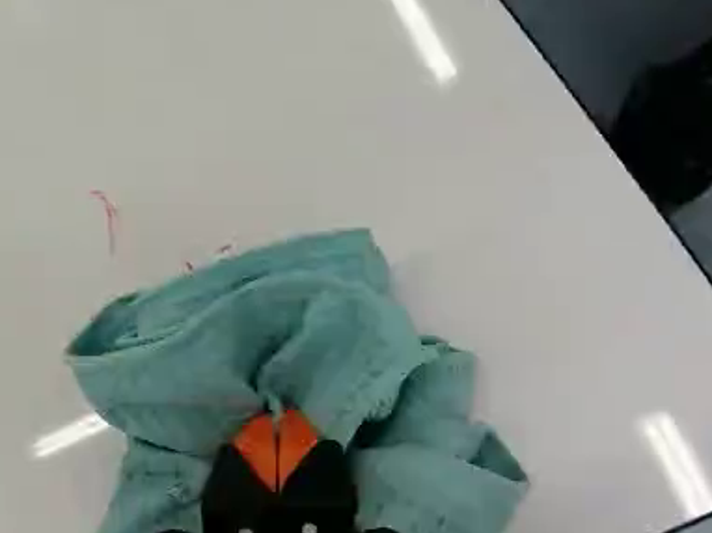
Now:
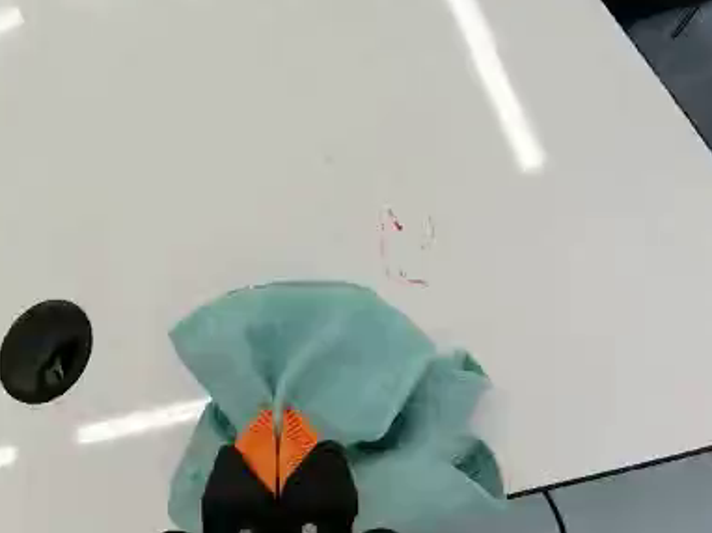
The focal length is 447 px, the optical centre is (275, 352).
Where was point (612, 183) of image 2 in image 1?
[463, 181]
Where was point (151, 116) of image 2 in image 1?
out of view
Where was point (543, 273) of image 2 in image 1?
hidden
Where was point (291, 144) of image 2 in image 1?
[56, 180]
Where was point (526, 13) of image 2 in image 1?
out of view
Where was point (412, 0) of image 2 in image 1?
out of view
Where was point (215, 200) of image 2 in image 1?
out of view
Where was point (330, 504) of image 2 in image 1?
on the gripper
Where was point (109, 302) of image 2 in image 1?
out of view
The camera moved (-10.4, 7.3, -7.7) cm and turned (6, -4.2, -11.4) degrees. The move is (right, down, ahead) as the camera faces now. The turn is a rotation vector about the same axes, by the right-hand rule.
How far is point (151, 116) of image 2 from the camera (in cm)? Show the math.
In image 1: out of view, so can't triangulate
Estimated depth ≈ 40.5 cm
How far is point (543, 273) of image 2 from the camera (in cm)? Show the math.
In image 1: hidden, so can't triangulate
Estimated depth ≈ 28.8 cm
